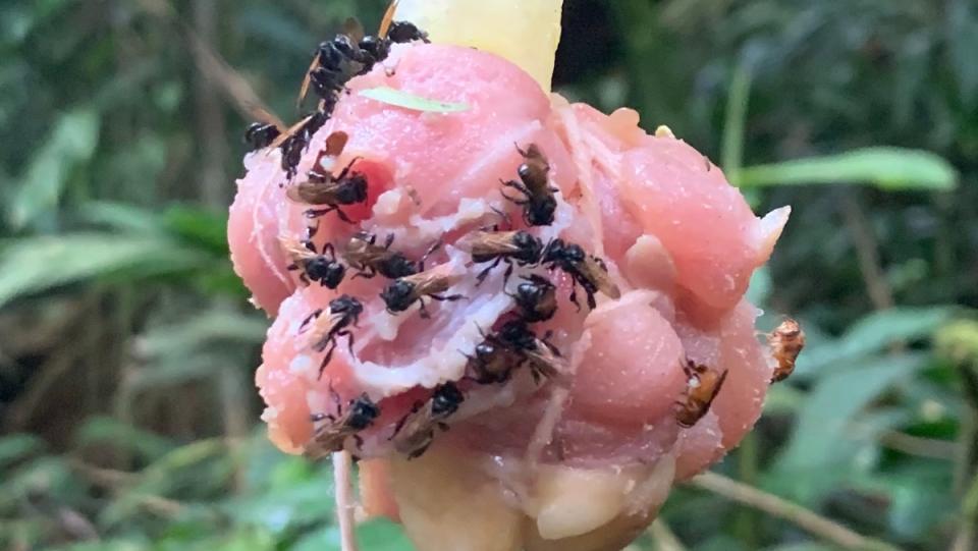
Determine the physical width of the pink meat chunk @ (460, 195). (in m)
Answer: 0.059 meters
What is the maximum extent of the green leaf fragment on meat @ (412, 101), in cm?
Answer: 1.2 centimeters
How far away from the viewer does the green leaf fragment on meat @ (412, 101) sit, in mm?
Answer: 181 millimeters
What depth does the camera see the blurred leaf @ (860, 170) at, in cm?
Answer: 34.3 centimeters
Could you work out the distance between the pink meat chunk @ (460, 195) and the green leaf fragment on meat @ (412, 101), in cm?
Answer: 1.1 centimeters
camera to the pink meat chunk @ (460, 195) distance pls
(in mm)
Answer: 180 millimeters
